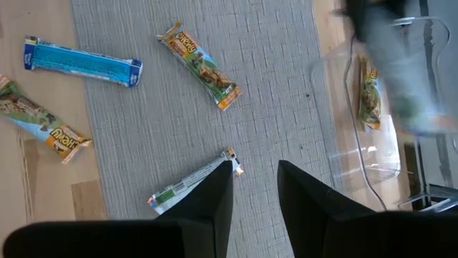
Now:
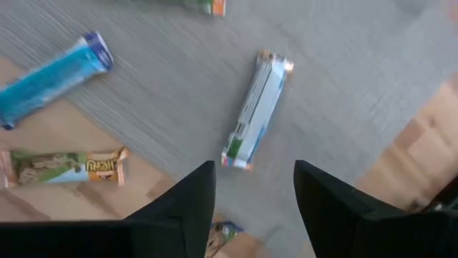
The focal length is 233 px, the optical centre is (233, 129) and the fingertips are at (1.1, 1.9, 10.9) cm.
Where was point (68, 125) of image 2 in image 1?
[68, 96]
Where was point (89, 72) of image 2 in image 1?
[116, 79]
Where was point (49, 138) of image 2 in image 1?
[47, 94]
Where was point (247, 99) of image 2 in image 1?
[198, 170]
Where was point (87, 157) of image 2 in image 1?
[60, 126]
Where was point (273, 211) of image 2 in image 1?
out of view
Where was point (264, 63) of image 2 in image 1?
[226, 156]
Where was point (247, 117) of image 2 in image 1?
[188, 183]
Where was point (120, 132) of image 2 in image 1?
[98, 128]
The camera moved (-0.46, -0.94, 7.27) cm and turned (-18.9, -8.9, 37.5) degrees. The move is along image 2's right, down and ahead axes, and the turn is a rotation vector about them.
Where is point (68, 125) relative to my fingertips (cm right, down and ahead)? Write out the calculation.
Same point in image 1: (68, 96)
Lens distortion: small
With the camera's turn undone = (68, 96) rotated by (18.9, 8.9, -37.5) degrees = (102, 118)
Disparity in x = 102 - 68 = 34 px
Pixels from centre = 102 - 233 = -131 px
Depth = (focal length * move right - pixels from centre * move ahead) / disparity = (233 * (-0.46) - (-131) * 7.27) / 34 = (-107.18 - (-952.37)) / 34 = 845.19 / 34 = 24.9 cm
Right of the camera ≈ -17.9 cm
Down from the camera ≈ -0.4 cm
Offset = (right, down, depth) - fingertips = (-17.9, -0.4, 24.9) - (1.1, 1.9, 10.9) = (-19.0, -2.3, 14.0) cm
Between the fingers? no
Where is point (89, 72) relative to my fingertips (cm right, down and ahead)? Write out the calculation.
Same point in image 1: (116, 79)
Lens distortion: small
With the camera's turn undone = (116, 79) rotated by (18.9, 8.9, -37.5) degrees = (120, 78)
Disparity in x = 120 - 89 = 31 px
Pixels from centre = 120 - 233 = -113 px
Depth = (focal length * move right - pixels from centre * move ahead) / disparity = (233 * (-0.46) - (-113) * 7.27) / 31 = (-107.18 - (-821.51)) / 31 = 714.33 / 31 = 23.0 cm
Right of the camera ≈ -14.4 cm
Down from the camera ≈ -5.7 cm
Offset = (right, down, depth) - fingertips = (-14.4, -5.7, 23.0) - (1.1, 1.9, 10.9) = (-15.5, -7.6, 12.1) cm
Between the fingers? no
